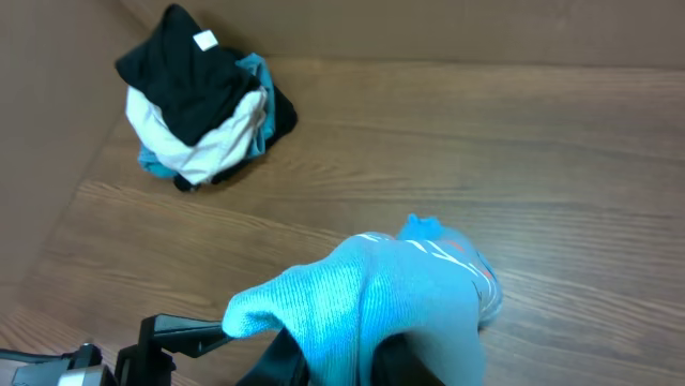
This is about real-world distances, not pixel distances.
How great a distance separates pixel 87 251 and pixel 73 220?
10.2 centimetres

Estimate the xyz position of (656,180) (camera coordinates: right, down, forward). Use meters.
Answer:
(0.451, -0.016, 0.489)

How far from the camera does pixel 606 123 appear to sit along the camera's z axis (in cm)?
53.9

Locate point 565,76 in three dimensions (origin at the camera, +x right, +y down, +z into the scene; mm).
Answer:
(387, -196, 589)

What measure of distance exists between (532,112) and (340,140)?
0.33m

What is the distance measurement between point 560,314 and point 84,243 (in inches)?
34.80

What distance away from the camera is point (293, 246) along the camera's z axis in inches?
23.66

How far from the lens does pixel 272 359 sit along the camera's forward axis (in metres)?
0.06

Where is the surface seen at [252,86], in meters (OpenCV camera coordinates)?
(-0.152, -0.183, 0.604)

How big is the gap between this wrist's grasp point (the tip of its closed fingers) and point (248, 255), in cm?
55.1

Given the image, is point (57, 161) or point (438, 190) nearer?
point (438, 190)

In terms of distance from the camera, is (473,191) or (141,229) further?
(141,229)

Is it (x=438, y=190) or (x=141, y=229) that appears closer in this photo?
(x=438, y=190)

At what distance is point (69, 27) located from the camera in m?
0.73

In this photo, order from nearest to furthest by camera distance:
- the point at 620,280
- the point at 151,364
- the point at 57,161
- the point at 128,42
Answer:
1. the point at 151,364
2. the point at 620,280
3. the point at 57,161
4. the point at 128,42

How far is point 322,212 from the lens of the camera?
2.007ft

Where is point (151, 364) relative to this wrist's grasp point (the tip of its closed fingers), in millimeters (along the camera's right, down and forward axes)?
(-152, 105, 184)

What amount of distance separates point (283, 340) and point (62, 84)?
92.7 cm

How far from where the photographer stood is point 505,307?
47.9 cm

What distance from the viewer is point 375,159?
0.62 meters

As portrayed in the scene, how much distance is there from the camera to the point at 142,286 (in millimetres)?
650

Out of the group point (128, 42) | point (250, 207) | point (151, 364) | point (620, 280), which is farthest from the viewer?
point (128, 42)

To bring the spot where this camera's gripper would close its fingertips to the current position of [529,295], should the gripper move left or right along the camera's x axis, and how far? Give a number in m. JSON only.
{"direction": "right", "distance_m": 0.263}

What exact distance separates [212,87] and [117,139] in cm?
41.5

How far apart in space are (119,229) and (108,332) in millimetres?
203

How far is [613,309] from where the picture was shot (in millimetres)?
445

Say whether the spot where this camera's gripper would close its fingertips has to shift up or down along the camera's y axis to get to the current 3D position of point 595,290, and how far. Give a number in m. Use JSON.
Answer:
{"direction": "down", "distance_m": 0.096}
